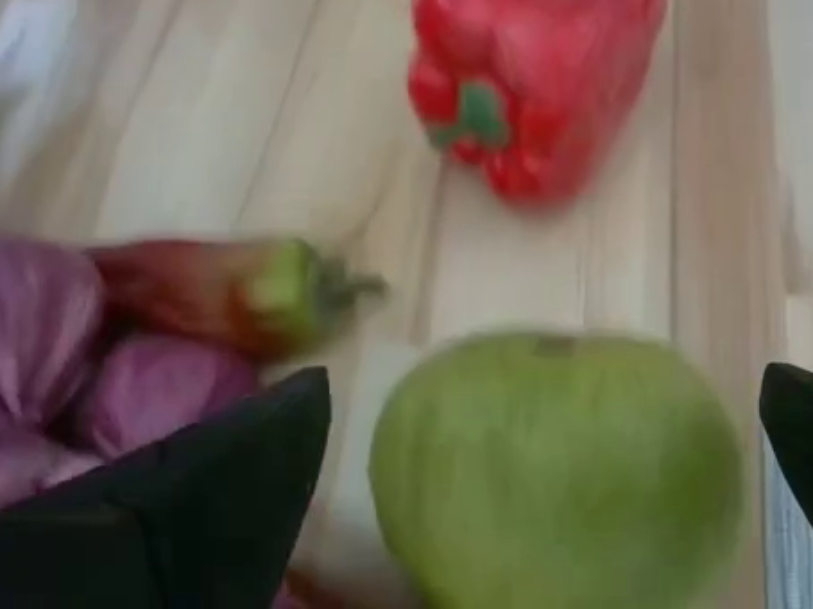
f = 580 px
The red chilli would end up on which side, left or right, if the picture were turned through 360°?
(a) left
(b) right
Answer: a
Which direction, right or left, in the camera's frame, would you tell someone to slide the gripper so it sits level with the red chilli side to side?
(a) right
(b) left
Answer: b
